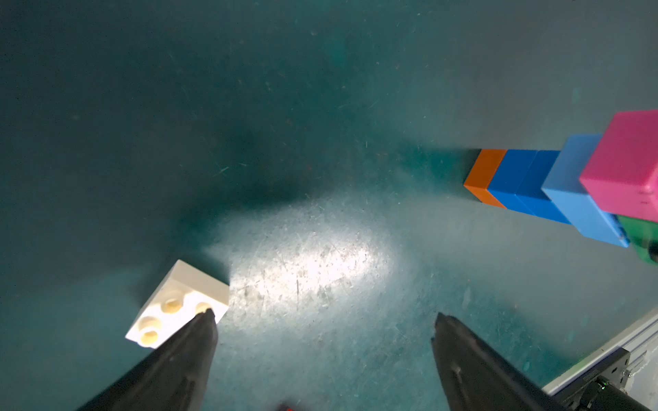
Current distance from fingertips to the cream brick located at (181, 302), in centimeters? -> 6.8
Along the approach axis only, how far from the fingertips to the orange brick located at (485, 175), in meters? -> 0.092
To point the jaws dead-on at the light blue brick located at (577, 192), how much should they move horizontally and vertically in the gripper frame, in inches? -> 4.6 to the right; 1.7 up
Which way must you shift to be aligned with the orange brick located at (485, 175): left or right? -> right
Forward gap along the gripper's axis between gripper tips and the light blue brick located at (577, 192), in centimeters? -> 3.4
